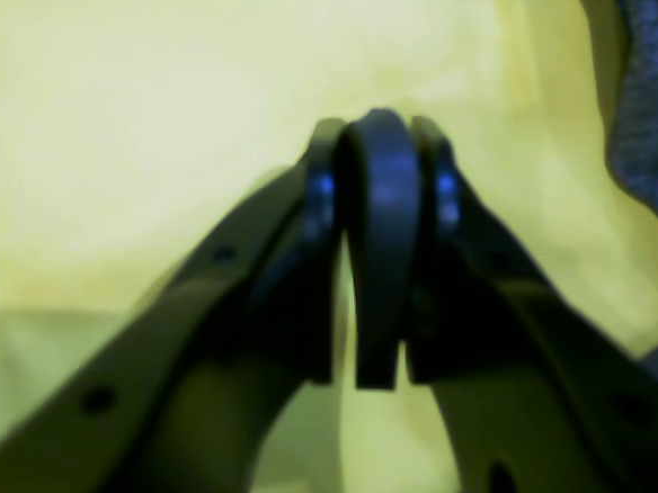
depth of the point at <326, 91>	136 mm.
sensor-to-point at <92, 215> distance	128 mm.
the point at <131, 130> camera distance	127 mm.
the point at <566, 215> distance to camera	160 mm.
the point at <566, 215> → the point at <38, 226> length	125 mm.
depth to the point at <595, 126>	158 mm.
